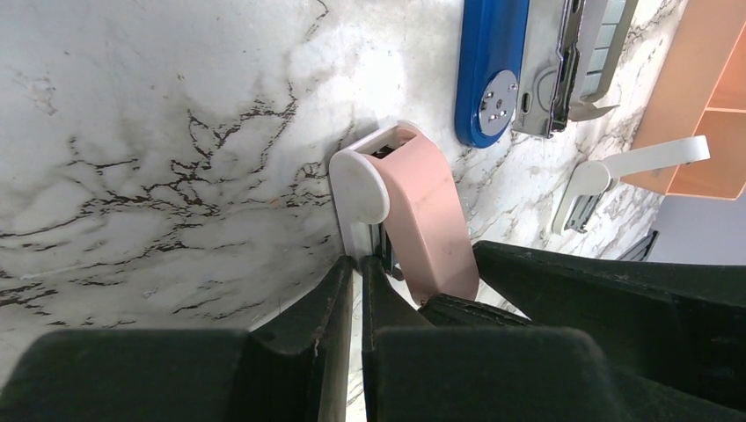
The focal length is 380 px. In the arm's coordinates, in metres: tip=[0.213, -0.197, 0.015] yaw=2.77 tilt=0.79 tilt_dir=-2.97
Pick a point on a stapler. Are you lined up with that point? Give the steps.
Stapler: pixel (594, 179)
Going straight down, the gripper lands at: (346, 255)
Gap right in the image ≈ 0.215 m
Gap up in the image ≈ -0.021 m (measured parallel to the ground, though from here the point appears above the landing spot)
Image right, in the arm's axes = (cos(yaw), sin(yaw)) = (cos(2.77), sin(2.77)) = (-0.932, 0.363)
Image up, in the arm's axes = (-sin(yaw), cos(yaw)) = (-0.363, -0.932)
Move = gap right · image right + gap up · image up = 0.215 · (-0.932, 0.363) + (-0.021) · (-0.363, -0.932) = (-0.193, 0.098) m
Target = tip + move = (0.213, -0.197) + (-0.193, 0.098) = (0.020, -0.099) m
Length of the move = √((-0.193)² + 0.098²) = 0.216 m
Lined up (within 0.02 m)? 0.216 ≥ 0.02, so no
